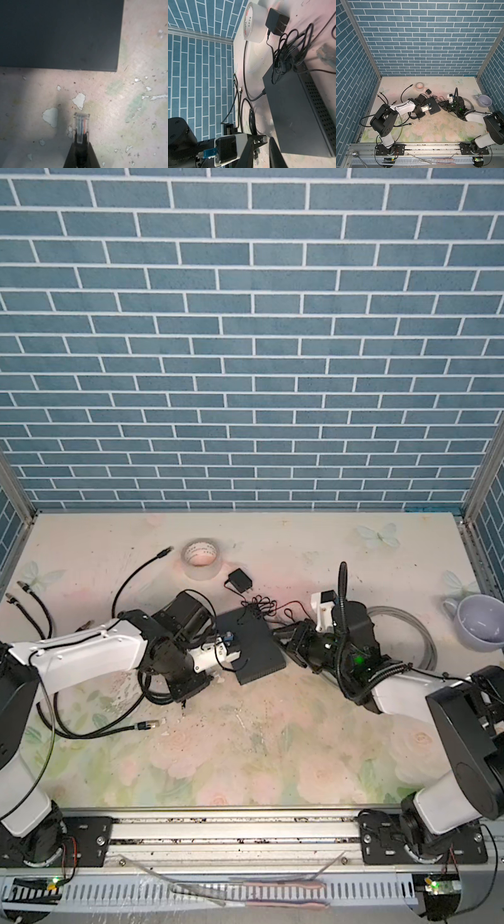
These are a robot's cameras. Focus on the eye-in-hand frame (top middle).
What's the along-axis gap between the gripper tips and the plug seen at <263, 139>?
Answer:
Roughly 0.084 m.
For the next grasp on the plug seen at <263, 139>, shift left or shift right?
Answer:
Right.
